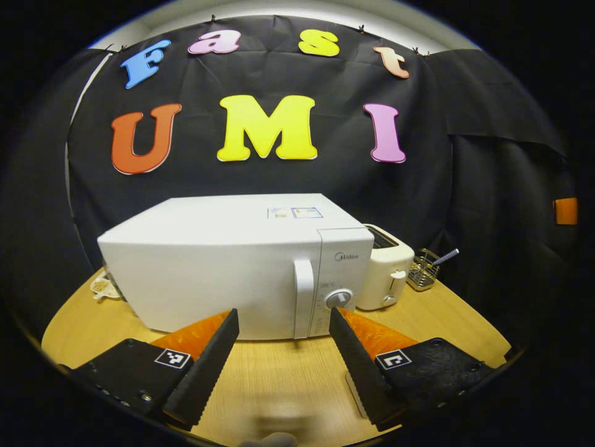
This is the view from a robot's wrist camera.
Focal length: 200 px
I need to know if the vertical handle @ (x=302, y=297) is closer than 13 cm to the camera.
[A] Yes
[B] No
[B]
